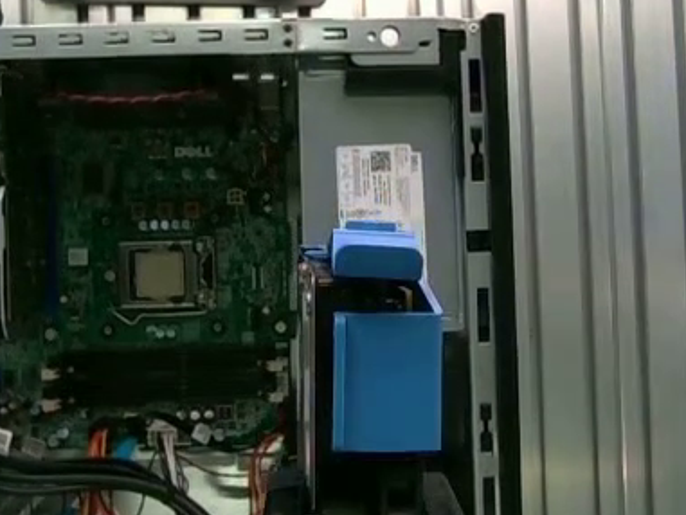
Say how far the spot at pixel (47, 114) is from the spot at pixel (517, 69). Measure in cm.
About 33.4 centimetres

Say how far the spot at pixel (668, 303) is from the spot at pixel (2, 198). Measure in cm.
About 46.1 centimetres

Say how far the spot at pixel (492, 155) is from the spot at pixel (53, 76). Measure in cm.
About 22.1 centimetres

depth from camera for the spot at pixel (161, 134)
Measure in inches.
About 18.9 inches

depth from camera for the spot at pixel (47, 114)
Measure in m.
About 0.470 metres

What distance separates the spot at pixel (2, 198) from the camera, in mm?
About 408 millimetres

